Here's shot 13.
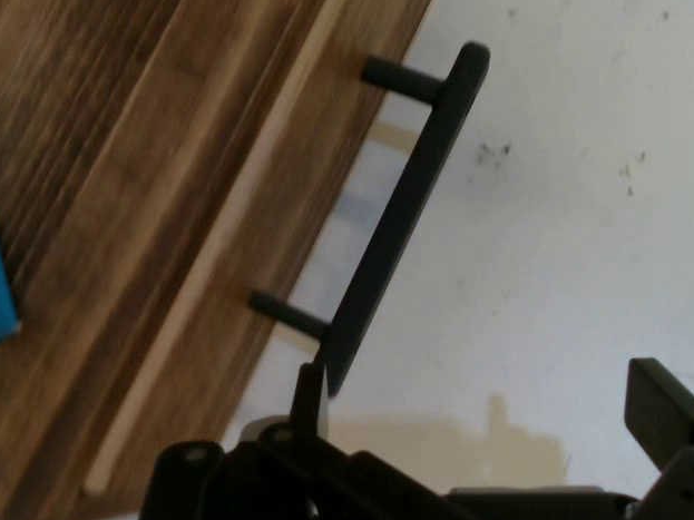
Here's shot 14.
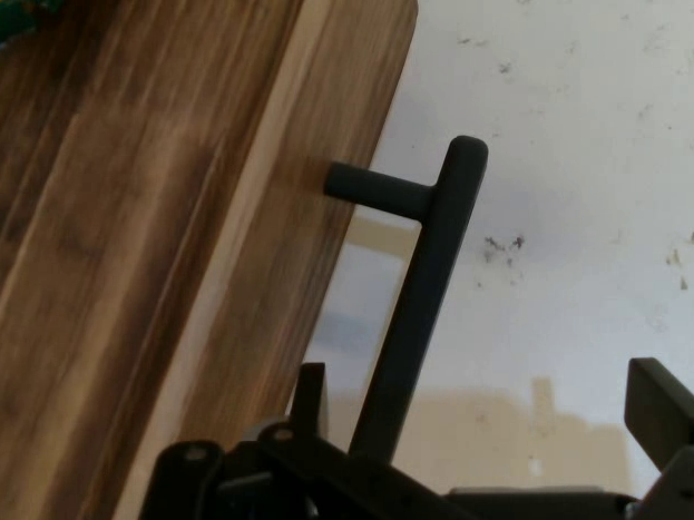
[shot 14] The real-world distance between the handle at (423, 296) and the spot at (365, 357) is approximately 8.5 cm.
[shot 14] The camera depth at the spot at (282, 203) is 22.4 cm.
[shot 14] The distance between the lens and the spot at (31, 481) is 18.3 cm.
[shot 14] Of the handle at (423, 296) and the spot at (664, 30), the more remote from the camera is the spot at (664, 30).
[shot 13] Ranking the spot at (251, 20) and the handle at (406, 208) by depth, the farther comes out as the handle at (406, 208).
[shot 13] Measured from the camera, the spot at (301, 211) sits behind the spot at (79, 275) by 7.7 cm.
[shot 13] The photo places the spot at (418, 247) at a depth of 37.9 cm.
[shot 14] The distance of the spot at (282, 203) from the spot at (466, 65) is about 15.3 cm.
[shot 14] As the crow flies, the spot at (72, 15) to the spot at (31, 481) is 13.9 cm.
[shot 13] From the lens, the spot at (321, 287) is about 38.5 cm away.
